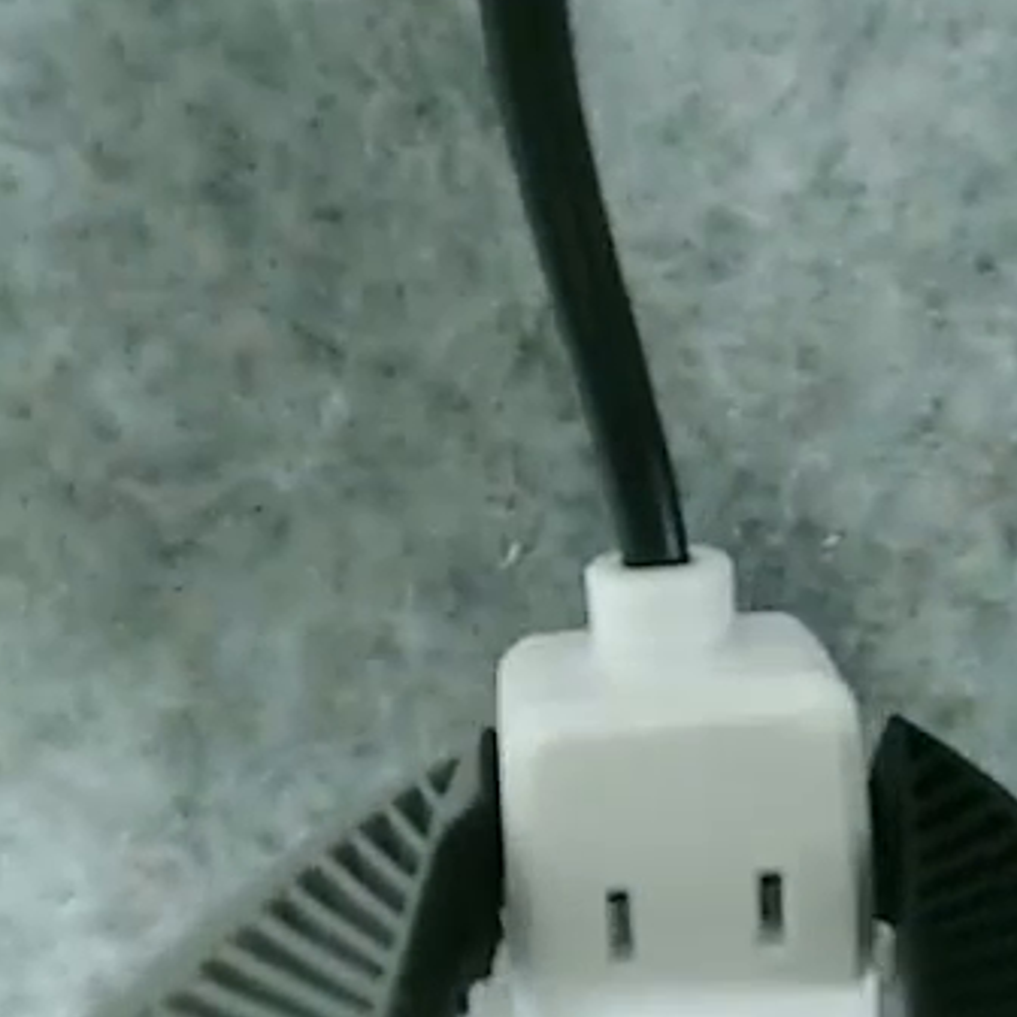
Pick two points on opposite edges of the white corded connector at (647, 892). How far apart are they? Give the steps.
Physical span ~ 2.9 cm
Opposite edges: (508, 899), (868, 881)
Span in the image = sqrt((868 - 508)**2 + (899 - 881)**2) = 360 px
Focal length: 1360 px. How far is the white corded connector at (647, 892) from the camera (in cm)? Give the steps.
Depth = focal length * physical span / span in the image = 1360 * 2.9 / 360 = 11.0 cm
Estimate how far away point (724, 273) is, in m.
0.128
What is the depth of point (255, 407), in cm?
13.9
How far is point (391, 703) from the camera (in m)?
0.145
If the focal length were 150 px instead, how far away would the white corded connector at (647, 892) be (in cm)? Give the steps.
Depth = focal length * physical span / span in the image = 150 * 2.9 / 360 = 1.2 cm
